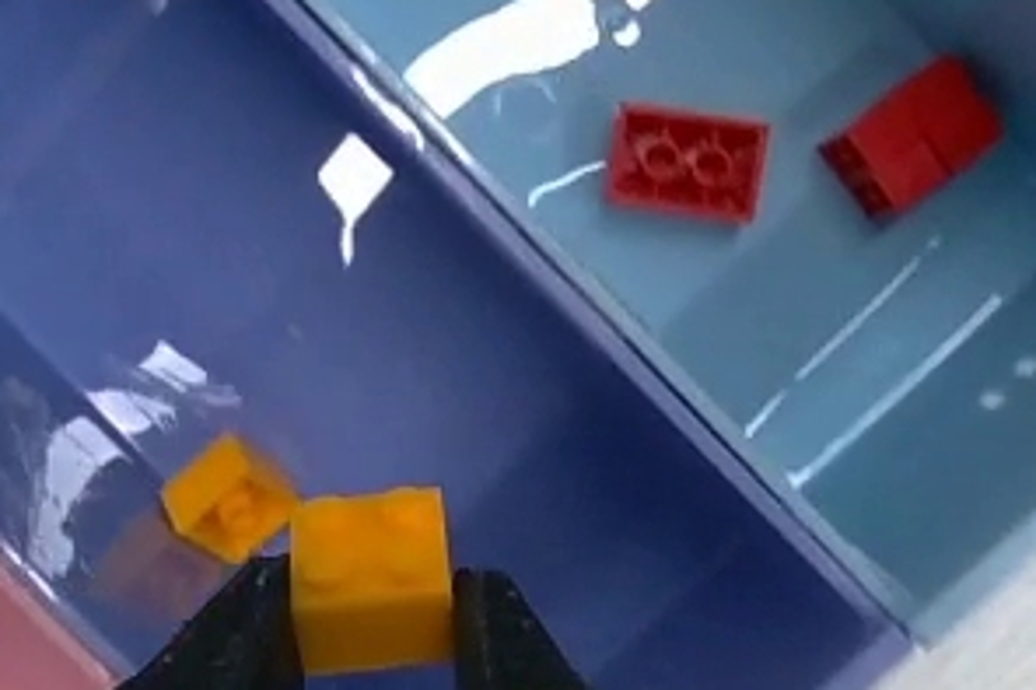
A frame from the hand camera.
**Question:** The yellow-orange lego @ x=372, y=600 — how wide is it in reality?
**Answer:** 1.6 centimeters.

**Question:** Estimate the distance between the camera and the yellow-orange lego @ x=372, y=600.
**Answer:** 13.3 centimeters.

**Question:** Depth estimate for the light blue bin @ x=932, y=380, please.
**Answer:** 22.5 centimeters.

